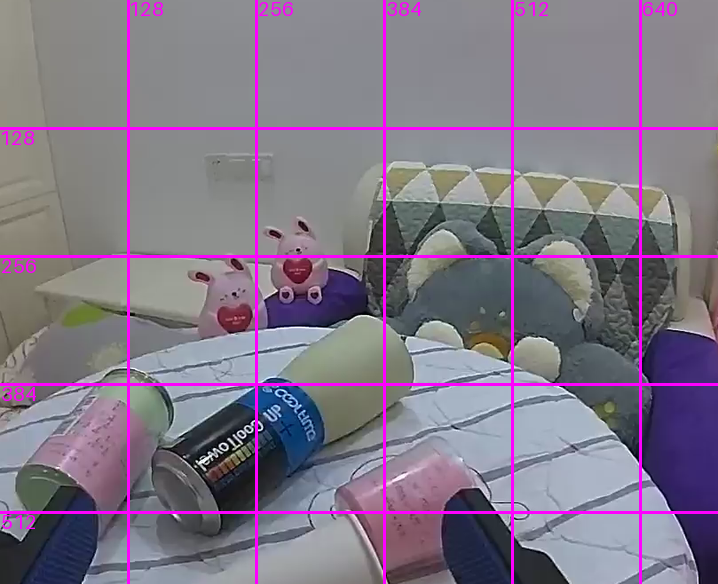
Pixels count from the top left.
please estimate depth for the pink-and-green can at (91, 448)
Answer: about 30.7 cm
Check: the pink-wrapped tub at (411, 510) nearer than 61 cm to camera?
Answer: yes
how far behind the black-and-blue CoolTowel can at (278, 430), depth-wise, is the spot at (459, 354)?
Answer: about 19.5 cm
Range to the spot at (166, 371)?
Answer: about 52.2 cm
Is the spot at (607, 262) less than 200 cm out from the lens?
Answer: yes
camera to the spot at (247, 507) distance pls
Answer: about 32.4 cm
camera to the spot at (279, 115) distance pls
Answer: about 145.1 cm
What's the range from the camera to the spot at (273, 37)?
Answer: about 137.4 cm
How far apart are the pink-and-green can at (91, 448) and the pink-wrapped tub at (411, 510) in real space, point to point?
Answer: about 20.1 cm
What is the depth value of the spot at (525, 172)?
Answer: about 121.9 cm
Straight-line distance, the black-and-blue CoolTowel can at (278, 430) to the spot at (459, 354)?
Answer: about 24.9 cm
